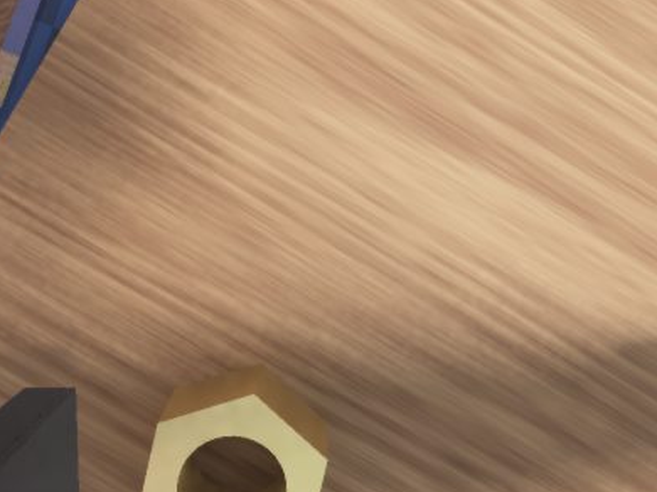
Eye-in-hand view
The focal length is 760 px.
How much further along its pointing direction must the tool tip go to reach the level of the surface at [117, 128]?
3.0 centimeters.

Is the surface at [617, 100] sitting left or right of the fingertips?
Right.

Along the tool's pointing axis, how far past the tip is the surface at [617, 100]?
3.2 centimeters.

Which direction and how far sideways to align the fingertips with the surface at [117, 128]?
5.6 centimeters to the left.

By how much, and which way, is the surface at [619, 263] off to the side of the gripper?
4.7 centimeters to the right.

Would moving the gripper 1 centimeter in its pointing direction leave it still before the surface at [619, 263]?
Yes.

